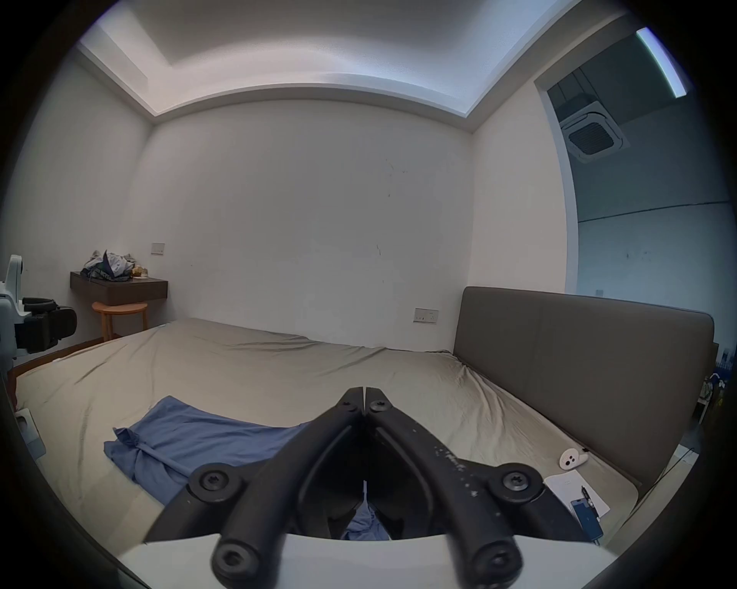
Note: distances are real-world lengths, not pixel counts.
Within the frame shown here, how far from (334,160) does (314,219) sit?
0.468 m

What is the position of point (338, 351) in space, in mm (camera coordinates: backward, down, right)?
(-1258, 336, -180)

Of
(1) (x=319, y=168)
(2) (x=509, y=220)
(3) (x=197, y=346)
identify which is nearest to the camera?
(3) (x=197, y=346)

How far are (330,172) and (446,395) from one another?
1500mm

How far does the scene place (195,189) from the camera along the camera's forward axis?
1213mm

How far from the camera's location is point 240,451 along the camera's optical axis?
1.217 ft

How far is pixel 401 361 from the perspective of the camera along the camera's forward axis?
1236 millimetres

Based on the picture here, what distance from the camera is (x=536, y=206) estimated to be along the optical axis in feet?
2.770

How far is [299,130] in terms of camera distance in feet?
4.202

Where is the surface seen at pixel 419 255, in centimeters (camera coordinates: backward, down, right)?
(-145.0, -27.2, 34.6)

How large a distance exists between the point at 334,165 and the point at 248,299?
110.6 centimetres

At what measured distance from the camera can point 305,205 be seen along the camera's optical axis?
4.393 feet

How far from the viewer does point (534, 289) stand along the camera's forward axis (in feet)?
2.818

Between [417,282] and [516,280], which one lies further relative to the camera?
[417,282]

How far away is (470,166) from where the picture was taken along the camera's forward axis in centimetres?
144.5

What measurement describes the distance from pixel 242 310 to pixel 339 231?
2.806ft

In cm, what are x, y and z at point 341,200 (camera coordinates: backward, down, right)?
(-136.4, -63.6, -18.0)

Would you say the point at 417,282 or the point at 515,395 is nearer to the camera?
the point at 515,395

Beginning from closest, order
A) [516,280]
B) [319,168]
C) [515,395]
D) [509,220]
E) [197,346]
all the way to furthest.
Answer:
[515,395] < [197,346] < [516,280] < [509,220] < [319,168]

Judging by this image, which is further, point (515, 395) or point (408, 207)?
point (408, 207)

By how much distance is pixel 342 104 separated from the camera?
1297 mm

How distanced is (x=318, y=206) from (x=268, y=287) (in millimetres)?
630

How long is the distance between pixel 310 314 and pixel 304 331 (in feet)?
0.415
